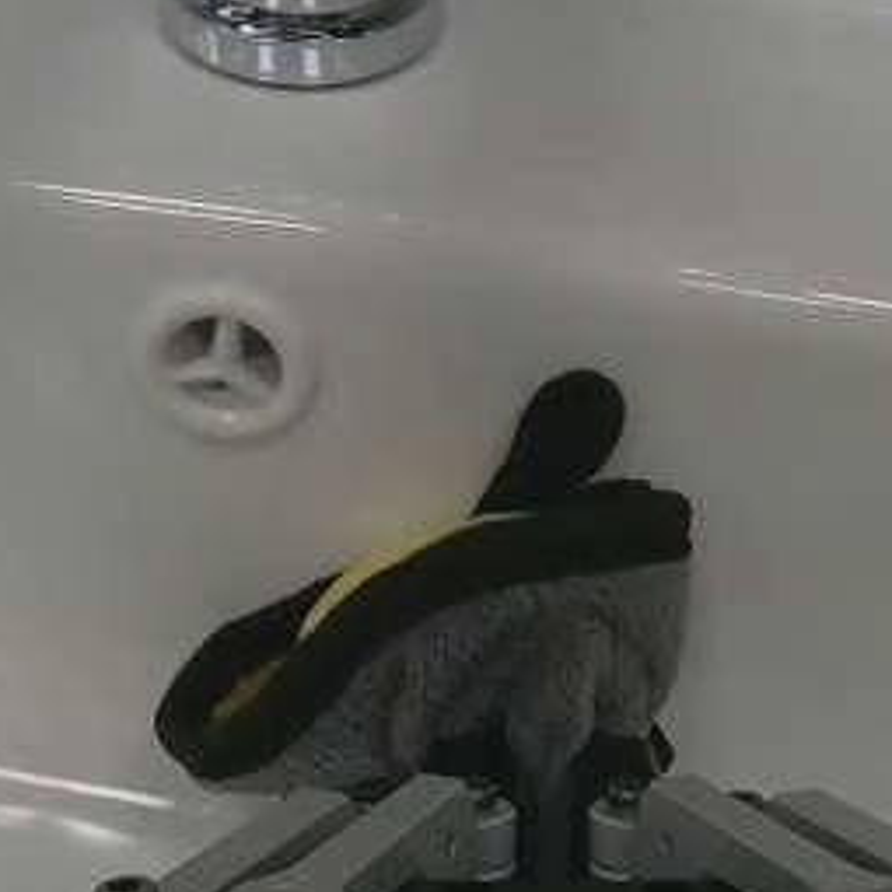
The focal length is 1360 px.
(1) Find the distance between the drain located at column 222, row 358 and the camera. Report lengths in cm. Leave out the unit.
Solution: 21.4
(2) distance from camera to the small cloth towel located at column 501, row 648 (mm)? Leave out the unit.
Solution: 194
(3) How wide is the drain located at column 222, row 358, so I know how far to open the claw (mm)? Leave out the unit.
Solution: 29
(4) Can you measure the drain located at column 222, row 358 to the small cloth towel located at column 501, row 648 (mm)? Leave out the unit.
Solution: 64
